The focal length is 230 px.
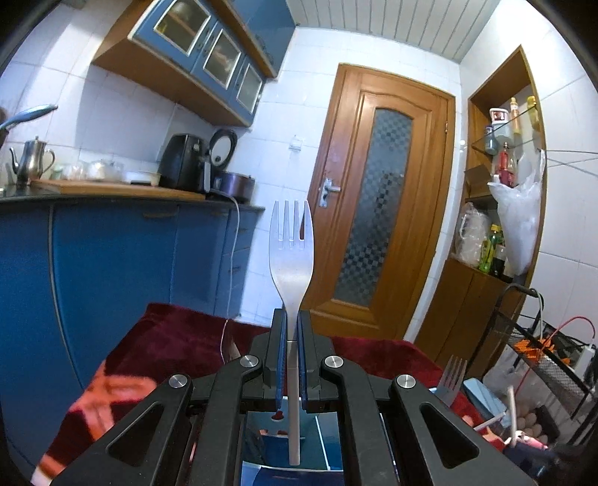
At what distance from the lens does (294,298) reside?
0.12 metres

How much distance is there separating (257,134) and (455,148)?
52.83 inches

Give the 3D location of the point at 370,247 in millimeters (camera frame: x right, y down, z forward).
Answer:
(465, -52, 1351)

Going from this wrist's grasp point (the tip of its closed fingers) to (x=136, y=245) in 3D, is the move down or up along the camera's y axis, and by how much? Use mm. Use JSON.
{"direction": "up", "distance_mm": 66}

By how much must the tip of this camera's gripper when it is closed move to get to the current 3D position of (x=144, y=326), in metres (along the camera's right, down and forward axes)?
(-0.246, 0.082, 0.181)

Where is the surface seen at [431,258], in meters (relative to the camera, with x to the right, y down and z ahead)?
(0.862, 0.014, 1.272)

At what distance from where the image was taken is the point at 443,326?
967 millimetres

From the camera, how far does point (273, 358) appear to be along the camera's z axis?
7.8 cm

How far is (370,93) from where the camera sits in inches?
46.19

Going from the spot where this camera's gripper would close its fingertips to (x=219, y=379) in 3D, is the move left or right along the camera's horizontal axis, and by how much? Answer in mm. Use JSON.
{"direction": "left", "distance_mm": 24}

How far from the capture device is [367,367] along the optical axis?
1.193 ft

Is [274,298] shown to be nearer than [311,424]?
No

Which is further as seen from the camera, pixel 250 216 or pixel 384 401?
pixel 250 216

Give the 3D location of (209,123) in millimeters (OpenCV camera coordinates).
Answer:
(-590, -917, 1340)

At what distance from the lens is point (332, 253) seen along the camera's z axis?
4.576 ft

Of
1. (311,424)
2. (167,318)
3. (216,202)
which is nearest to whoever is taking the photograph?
(311,424)

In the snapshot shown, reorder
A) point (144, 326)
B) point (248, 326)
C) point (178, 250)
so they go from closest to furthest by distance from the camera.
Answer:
1. point (144, 326)
2. point (248, 326)
3. point (178, 250)

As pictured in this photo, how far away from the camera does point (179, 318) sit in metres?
0.37

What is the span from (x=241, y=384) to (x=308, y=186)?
1403mm

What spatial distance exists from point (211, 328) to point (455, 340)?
1.02 meters

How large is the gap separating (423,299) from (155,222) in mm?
1491

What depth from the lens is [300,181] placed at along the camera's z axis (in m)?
1.39

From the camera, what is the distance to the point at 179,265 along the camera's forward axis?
799 millimetres

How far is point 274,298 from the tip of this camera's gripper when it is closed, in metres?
1.45

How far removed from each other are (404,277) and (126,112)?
1.80 meters

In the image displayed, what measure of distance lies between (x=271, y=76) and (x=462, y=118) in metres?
1.36

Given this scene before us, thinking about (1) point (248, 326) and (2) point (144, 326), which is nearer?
(2) point (144, 326)
